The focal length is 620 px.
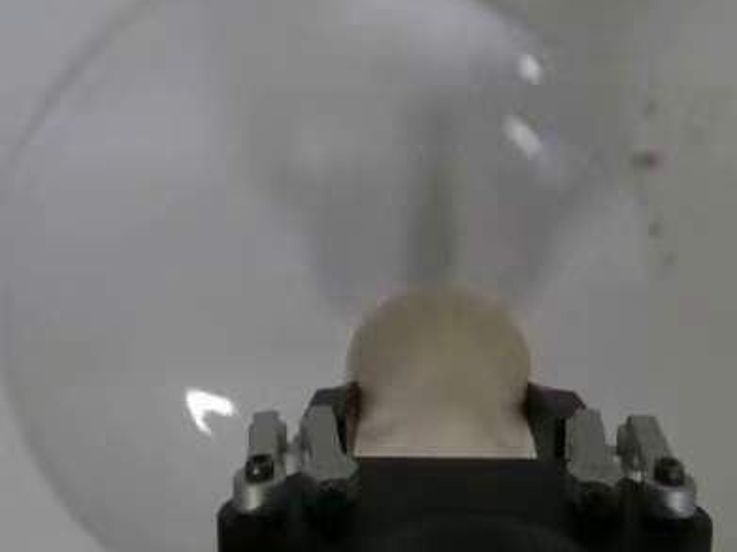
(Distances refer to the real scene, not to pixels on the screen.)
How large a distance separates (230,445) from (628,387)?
0.693ft

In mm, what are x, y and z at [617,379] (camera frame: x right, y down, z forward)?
(135, 56, 327)

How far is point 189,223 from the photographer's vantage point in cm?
30.9

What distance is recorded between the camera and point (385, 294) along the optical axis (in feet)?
1.04

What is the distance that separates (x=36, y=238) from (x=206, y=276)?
7.8 centimetres

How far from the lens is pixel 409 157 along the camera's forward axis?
0.31 metres

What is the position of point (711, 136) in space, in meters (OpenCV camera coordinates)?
(0.193, -0.078, 0.330)

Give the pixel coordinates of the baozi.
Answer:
(438, 366)

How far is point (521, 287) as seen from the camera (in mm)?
322

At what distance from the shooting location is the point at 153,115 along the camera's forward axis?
0.30 meters

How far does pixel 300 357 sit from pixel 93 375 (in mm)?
99

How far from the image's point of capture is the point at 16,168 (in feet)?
1.01

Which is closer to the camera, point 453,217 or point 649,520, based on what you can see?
point 649,520

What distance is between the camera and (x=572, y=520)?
0.465 ft

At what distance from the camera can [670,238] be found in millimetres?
331

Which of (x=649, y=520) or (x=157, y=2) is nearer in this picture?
(x=649, y=520)

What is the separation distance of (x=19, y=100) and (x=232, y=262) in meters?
0.13
